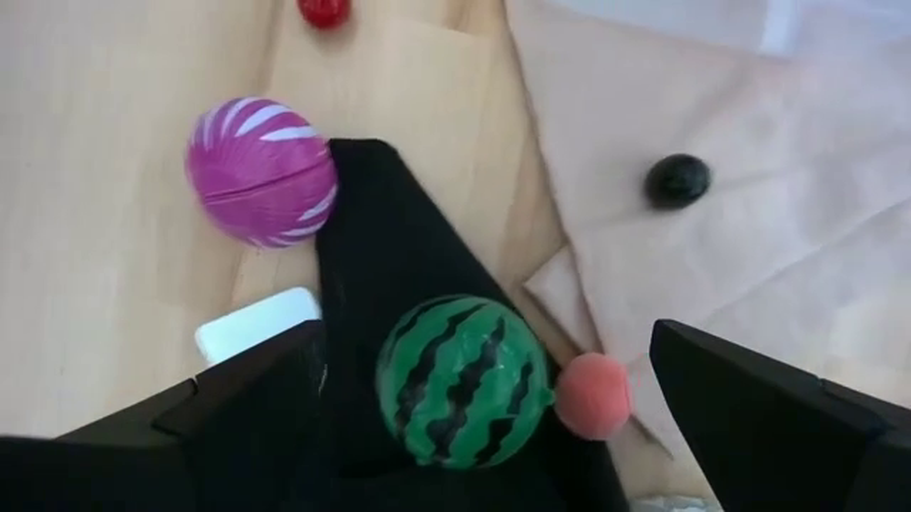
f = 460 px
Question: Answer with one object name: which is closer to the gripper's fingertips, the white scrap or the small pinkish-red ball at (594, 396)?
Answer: small pinkish-red ball

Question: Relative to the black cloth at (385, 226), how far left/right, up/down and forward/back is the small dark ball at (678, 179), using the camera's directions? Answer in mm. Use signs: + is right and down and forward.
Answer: (124, -20, -4)

